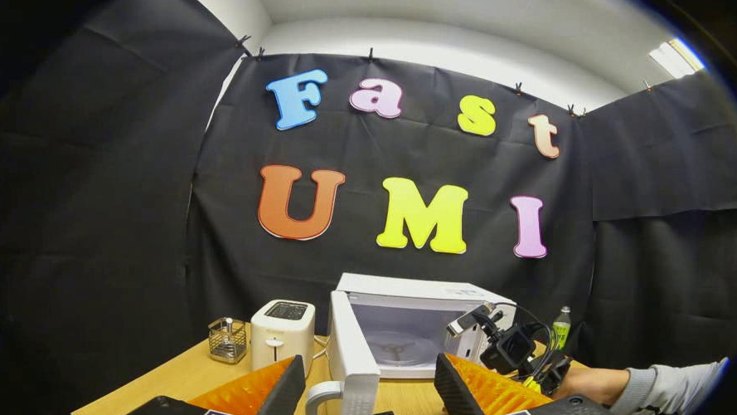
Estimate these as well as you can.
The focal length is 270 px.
Query: Give the pixel coordinates of the white toaster. It may not be in the frame, in which case answer "can't see it".
Result: 282,333
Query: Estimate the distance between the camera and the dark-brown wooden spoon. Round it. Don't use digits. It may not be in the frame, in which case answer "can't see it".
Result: can't see it
